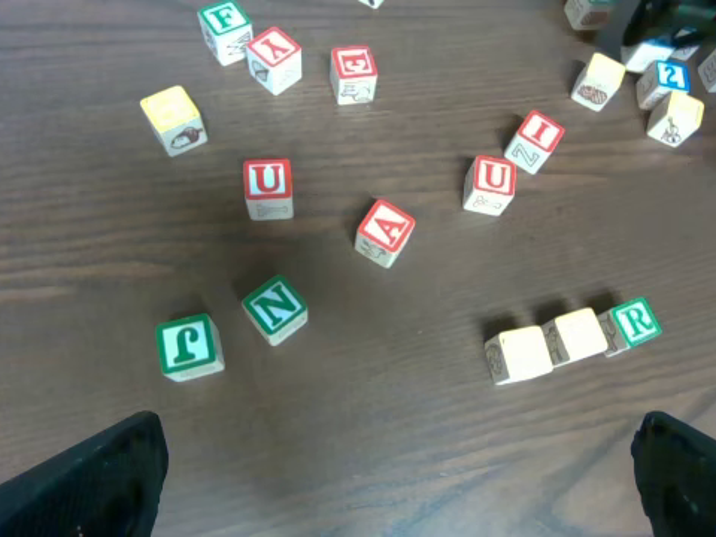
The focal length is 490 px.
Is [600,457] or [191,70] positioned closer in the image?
[600,457]

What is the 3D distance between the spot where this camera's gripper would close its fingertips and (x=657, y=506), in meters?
0.052

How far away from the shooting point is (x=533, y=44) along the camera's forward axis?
1.423ft

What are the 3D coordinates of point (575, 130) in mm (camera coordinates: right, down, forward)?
(187, -119, 402)

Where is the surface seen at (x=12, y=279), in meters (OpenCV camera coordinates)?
(-0.213, 0.007, 0.315)

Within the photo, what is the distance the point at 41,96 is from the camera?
14.30 inches

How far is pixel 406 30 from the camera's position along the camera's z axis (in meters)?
0.421

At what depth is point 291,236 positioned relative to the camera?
0.342m

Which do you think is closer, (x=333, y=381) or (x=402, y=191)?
(x=333, y=381)

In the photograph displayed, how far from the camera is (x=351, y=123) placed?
0.380 meters

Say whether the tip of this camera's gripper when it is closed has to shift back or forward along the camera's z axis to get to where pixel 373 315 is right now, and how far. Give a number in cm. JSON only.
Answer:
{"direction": "forward", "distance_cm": 23.1}

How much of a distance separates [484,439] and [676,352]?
0.540 feet

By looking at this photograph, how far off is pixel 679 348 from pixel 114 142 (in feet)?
1.433

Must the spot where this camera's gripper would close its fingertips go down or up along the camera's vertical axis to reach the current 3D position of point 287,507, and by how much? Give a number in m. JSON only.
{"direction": "down", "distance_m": 0.104}

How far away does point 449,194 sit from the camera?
1.201 ft

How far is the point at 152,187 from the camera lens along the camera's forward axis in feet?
1.133

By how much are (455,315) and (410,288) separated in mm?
36

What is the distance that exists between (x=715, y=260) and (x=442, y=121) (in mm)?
249

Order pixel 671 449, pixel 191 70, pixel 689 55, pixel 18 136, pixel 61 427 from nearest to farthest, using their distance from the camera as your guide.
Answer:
pixel 671 449, pixel 61 427, pixel 18 136, pixel 191 70, pixel 689 55

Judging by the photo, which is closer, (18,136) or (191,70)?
(18,136)

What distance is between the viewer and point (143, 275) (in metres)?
0.323

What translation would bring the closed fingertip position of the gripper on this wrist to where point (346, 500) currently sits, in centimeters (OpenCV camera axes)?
(-1.3, 10.2, 18.9)

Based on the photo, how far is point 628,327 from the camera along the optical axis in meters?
0.307

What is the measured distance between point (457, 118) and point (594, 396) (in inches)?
9.34

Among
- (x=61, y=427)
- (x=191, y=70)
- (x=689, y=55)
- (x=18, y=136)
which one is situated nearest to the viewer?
(x=61, y=427)

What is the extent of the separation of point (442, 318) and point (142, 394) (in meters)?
0.193

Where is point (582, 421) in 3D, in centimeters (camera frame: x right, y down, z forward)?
(15.1, 10.3, 31.4)
